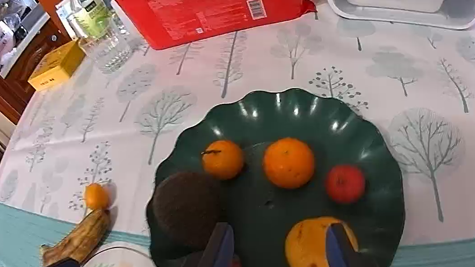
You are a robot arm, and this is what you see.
> Packing a shelf left to right in the order shown in the photo, does the yellow fruit near (221, 156) go in after or before the banana?
after
> With a horizontal ruler's zero at the left edge of the photo, which has the smaller reading, the banana or the yellow fruit near (221, 156)?
the banana
> Turn the image a quarter turn counterclockwise. Which of the yellow fruit near (221, 156) or the banana would then be further left?
the yellow fruit
> To centre the yellow box near (55, 68) in a zoomed-in view, which direction should the view window pan, left or right?
left
> A scan reads the image's pixels row by row starting from the top. Which does it reach first, the banana or the yellow fruit near (221, 156)?
the yellow fruit
